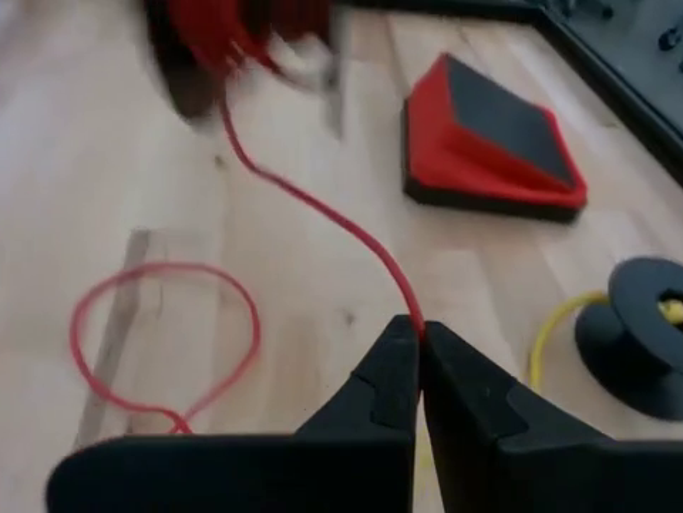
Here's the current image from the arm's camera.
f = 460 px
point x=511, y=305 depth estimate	226 millimeters
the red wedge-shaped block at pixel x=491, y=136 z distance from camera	255 millimeters
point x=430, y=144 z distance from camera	262 millimeters
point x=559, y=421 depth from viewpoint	59 millimeters
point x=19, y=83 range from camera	318 millimeters
